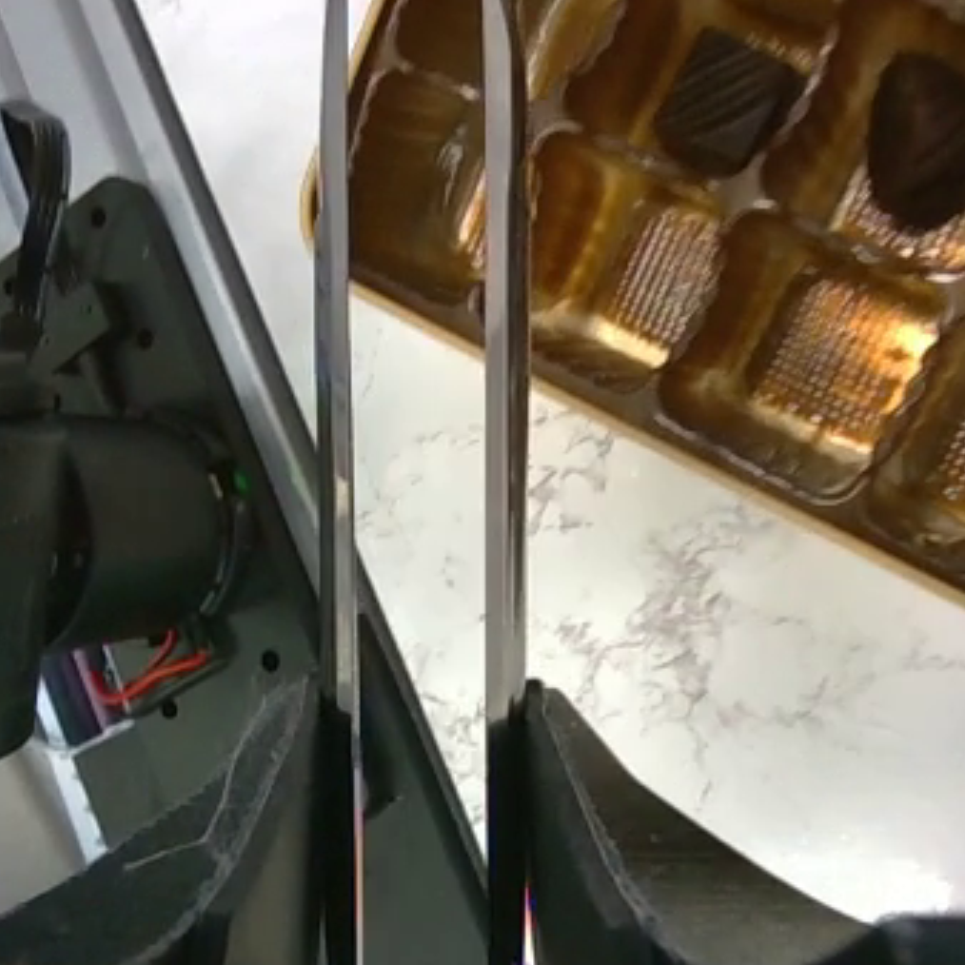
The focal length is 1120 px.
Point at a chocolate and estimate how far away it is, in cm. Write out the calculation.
Location: (932, 144)
Edges: (922, 231), (941, 60)
Apparent size = √((941 - 922)² + (231 - 60)²) = 172 px
Physical size ≈ 3.0 cm
Distance = focal length · physical size / apparent size = 1120 · 3.0 / 172 = 19.5 cm
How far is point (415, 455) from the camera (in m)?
0.298
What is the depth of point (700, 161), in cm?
23.0
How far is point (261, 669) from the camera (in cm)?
31.5
